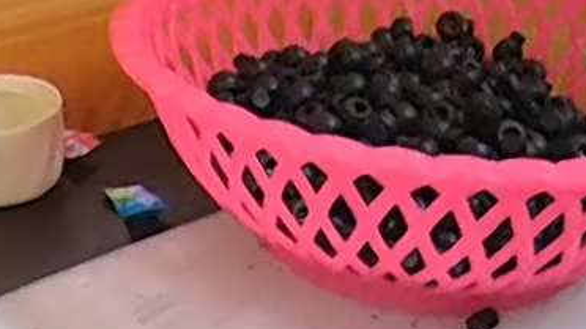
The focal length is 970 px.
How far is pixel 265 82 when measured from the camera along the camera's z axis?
51.9 centimetres

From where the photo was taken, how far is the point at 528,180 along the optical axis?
0.337 metres

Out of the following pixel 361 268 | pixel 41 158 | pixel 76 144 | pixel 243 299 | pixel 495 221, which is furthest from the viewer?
pixel 76 144

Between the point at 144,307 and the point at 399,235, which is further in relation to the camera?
the point at 144,307

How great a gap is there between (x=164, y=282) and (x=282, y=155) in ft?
0.388

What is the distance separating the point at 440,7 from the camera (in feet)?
1.995

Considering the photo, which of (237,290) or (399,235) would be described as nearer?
(399,235)

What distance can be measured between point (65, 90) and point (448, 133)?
26.4 cm

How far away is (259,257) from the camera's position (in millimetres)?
471

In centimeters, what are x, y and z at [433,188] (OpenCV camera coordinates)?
(5.0, 0.8, 34.2)

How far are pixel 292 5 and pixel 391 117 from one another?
0.505ft

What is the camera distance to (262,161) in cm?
37.1

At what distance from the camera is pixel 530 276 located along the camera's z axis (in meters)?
0.389

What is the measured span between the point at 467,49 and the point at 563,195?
267mm

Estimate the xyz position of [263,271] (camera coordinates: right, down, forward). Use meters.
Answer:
(-0.014, 0.051, 0.462)

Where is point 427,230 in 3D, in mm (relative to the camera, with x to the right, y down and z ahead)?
(50, 25, 361)

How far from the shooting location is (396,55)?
53.8cm

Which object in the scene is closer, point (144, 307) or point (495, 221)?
point (495, 221)

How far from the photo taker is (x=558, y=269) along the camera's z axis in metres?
0.387

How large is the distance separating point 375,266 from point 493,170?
0.080 metres

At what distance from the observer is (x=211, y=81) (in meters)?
0.532

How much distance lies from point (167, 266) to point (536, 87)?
0.750ft

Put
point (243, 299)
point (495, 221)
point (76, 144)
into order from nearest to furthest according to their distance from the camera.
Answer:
1. point (495, 221)
2. point (243, 299)
3. point (76, 144)
